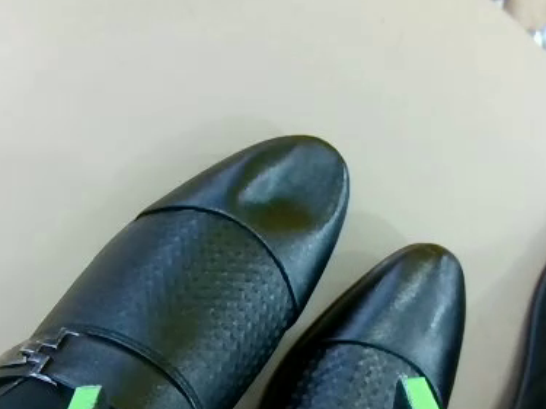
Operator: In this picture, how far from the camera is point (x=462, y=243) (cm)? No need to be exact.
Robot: About 29cm from the camera.
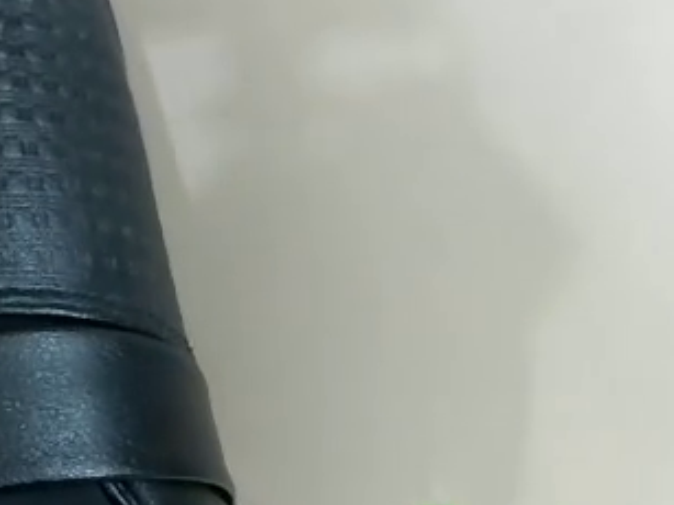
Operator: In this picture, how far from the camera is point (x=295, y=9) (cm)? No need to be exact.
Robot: About 18cm from the camera.
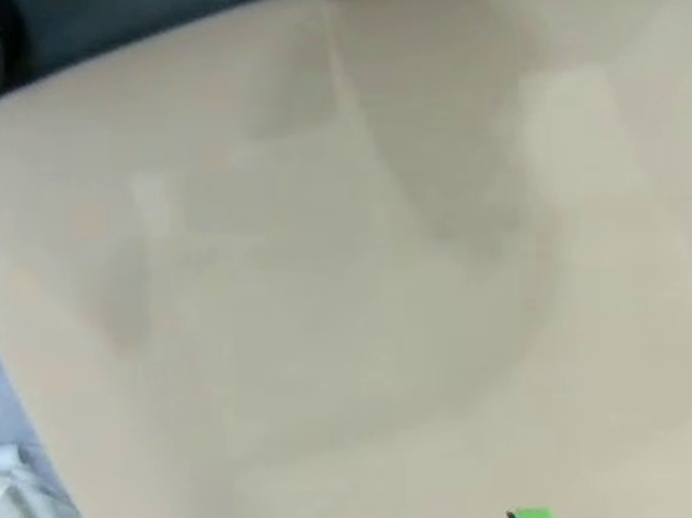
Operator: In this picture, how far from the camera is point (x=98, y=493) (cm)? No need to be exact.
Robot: About 45cm from the camera.
